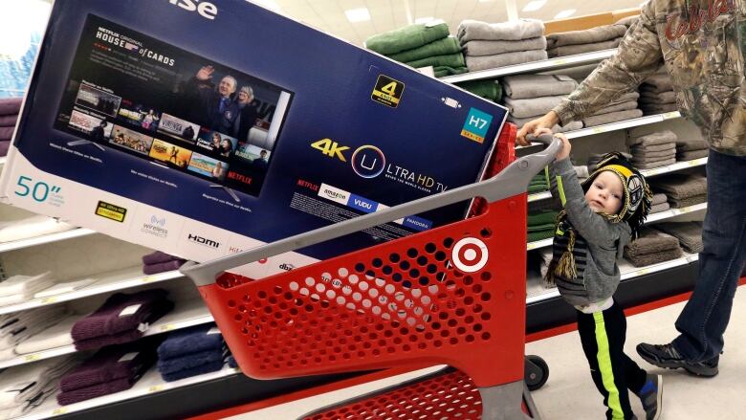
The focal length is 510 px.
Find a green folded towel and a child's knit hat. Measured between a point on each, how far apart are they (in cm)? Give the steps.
Green folded towel: pixel (406, 37), depth ≈ 207.6 cm
Child's knit hat: pixel (630, 188), depth ≈ 133.1 cm
Offset in the image plane ≈ 83.6 cm
Depth offset = 207.6 − 133.1 = 74.5 cm
Distance = √(offset in the image plane² + depth offset²) = √(83.6² + 74.5²) = 112.0 cm
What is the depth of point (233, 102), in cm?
102.6
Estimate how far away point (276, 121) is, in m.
1.04
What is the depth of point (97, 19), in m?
0.97
